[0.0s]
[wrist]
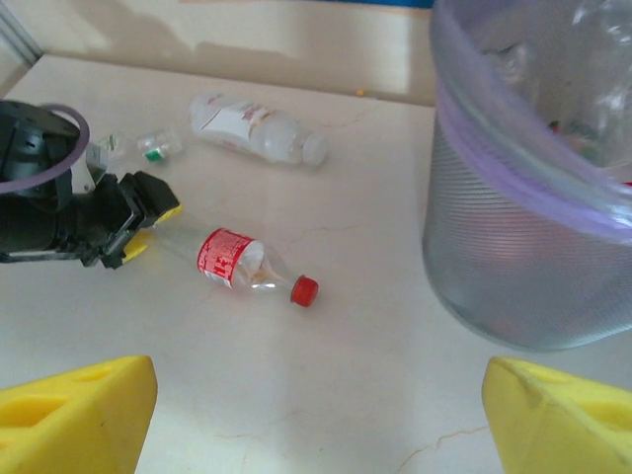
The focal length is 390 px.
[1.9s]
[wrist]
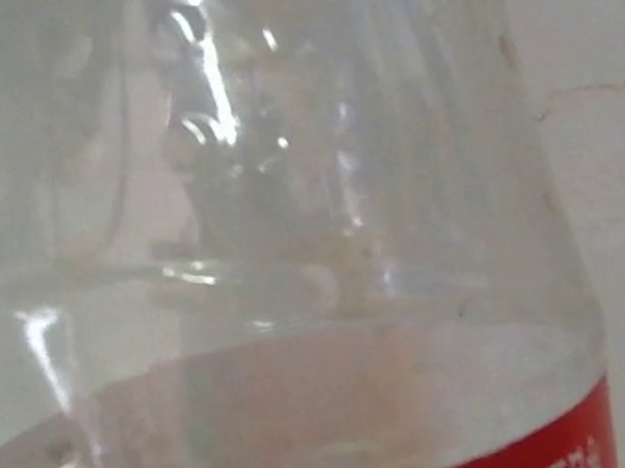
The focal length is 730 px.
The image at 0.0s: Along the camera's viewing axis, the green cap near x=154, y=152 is 0.538 m out.
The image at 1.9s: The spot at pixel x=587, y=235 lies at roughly 0.204 m from the camera.
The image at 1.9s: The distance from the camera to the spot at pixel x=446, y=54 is 0.217 m.
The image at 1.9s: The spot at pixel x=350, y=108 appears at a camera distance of 0.221 m.
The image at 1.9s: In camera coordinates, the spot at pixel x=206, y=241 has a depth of 0.227 m.
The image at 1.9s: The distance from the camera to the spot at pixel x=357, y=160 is 0.219 m.
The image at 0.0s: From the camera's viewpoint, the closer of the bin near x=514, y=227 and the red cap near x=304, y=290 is the bin.
